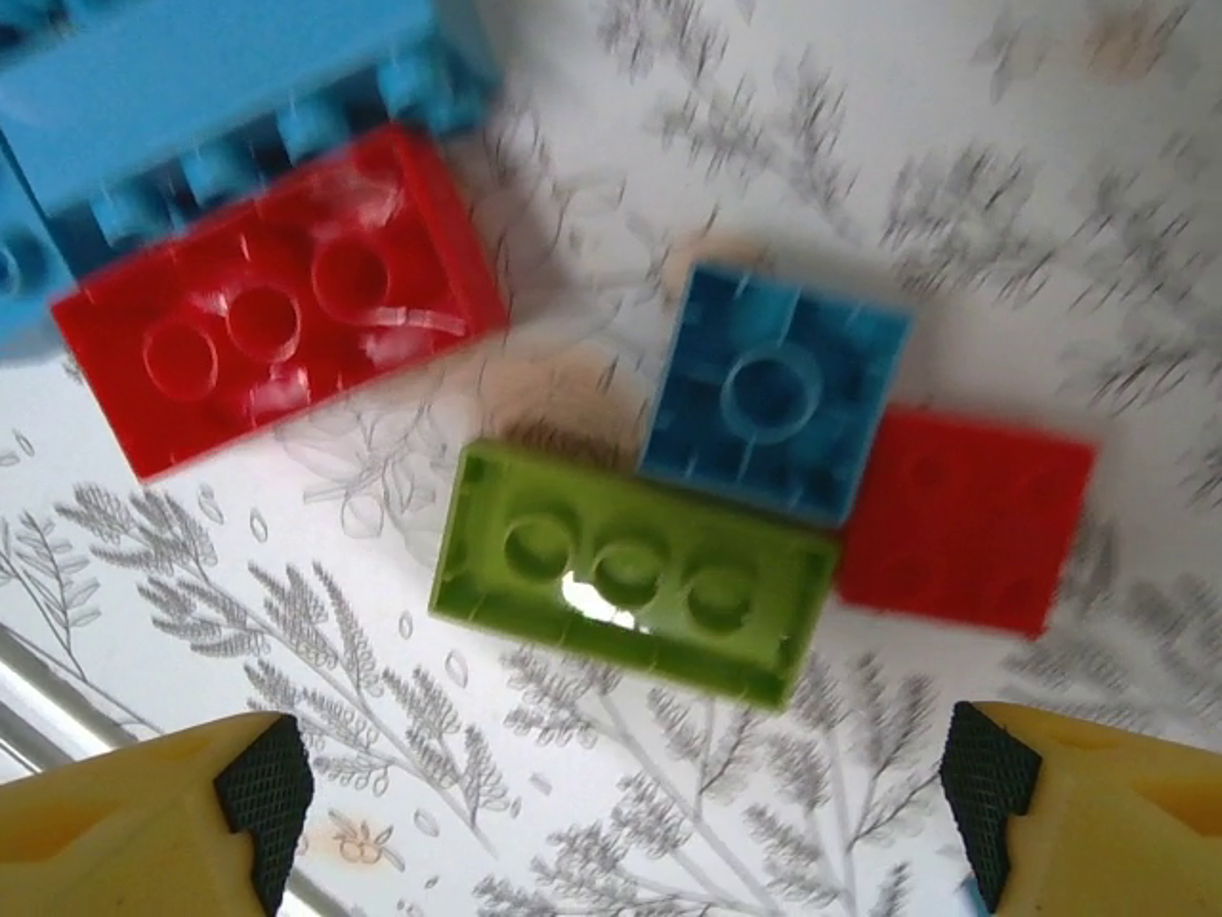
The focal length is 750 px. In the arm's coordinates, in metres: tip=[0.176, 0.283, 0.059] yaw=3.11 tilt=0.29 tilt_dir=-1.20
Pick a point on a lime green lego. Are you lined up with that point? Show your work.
Lime green lego: at (575, 558)
Going straight down, the gripper lands at: (647, 626)
Offset right in the image ≈ -0.012 m
Offset up in the image ≈ 0.013 m
Image right, in the arm's axes = (cos(yaw), sin(yaw)) = (cos(3.11), sin(3.11)) = (-1.000, 0.032)
Image up, in the arm's axes = (-sin(yaw), cos(yaw)) = (-0.032, -1.000)
Move = offset right · image right + offset up · image up = -0.012 · (-1.000, 0.032) + 0.013 · (-0.032, -1.000) = (0.012, -0.013) m
Target = tip + move = (0.176, 0.283) + (0.012, -0.013) = (0.188, 0.270) m
Length of the move = √(0.012² + (-0.013)²) = 0.018 m
Lined up (within 0.02 m)? 0.018 < 0.02, so yes
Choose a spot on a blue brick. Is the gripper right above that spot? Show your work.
Blue brick: at (778, 371)
Going straight down, the gripper lands at: (647, 626)
Offset right in the image ≈ 0.020 m
Offset up in the image ≈ 0.045 m
Image right, in the arm's axes = (cos(yaw), sin(yaw)) = (cos(3.11), sin(3.11)) = (-1.000, 0.032)
Image up, in the arm's axes = (-sin(yaw), cos(yaw)) = (-0.032, -1.000)
Move = offset right · image right + offset up · image up = 0.020 · (-1.000, 0.032) + 0.045 · (-0.032, -1.000) = (-0.021, -0.044) m
Target = tip + move = (0.176, 0.283) + (-0.021, -0.044) = (0.155, 0.239) m
Length of the move = √((-0.021)² + (-0.044)²) = 0.049 m
Lined up (within 0.02 m)? 0.049 ≥ 0.02, so no
